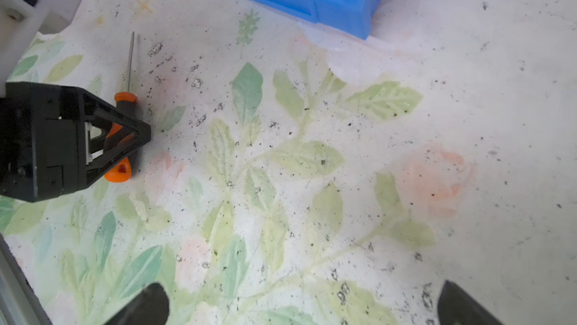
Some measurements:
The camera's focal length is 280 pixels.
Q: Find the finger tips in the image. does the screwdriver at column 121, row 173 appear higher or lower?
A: higher
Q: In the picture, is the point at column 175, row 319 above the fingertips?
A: no
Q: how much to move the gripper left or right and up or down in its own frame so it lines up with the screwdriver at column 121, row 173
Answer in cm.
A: left: 16.0 cm; down: 5.2 cm
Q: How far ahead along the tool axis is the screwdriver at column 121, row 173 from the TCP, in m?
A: 0.147 m
